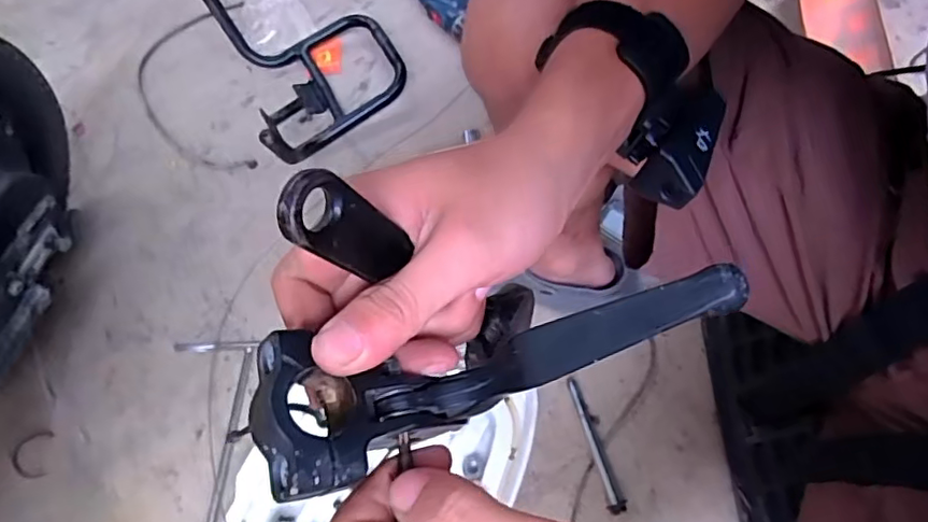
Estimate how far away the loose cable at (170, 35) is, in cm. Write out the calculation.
Opposite edges: (186, 20), (234, 171)
True span ≈ 23.3 cm
Span in pixels = sqrt((234 - 186)^2 + (171 - 20)^2) = 158 px
Focal length ≈ 620 px
Distance = focal length * true span / span in pixels = 620 * 23.3 / 158 = 91.4 cm
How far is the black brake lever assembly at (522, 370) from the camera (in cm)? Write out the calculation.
Opposite edges: (252, 398), (747, 298)
True span ≈ 16.4 cm
Span in pixels = sqrt((747 - 252)^2 + (398 - 298)^2) = 505 px
Distance = focal length * true span / span in pixels = 620 * 16.4 / 505 = 20.1 cm
